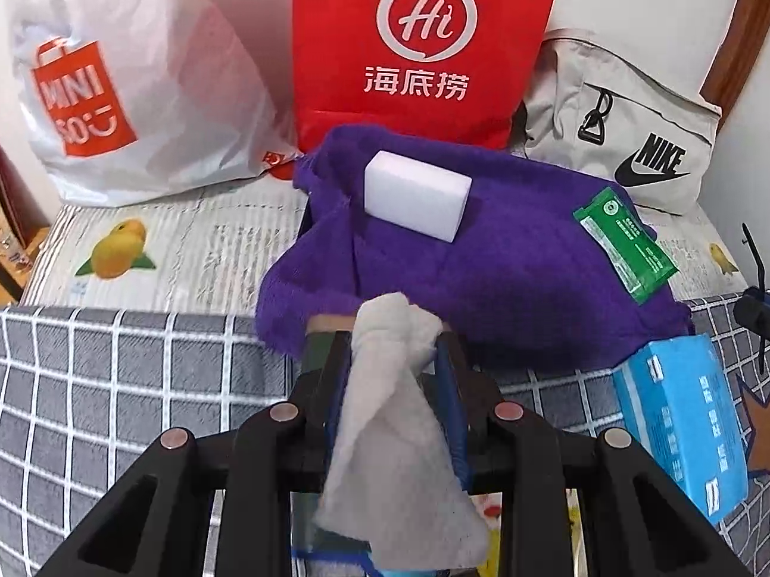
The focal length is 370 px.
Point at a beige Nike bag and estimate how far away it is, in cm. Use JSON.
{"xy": [626, 128], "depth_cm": 33.8}
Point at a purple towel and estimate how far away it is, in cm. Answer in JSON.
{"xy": [489, 265], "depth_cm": 29.9}
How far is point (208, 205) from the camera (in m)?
0.304
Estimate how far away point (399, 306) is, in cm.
12.6
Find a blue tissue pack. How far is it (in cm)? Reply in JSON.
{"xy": [683, 422], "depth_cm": 17.0}
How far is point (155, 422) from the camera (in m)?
0.177
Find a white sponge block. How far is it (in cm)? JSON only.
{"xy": [417, 196], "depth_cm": 28.1}
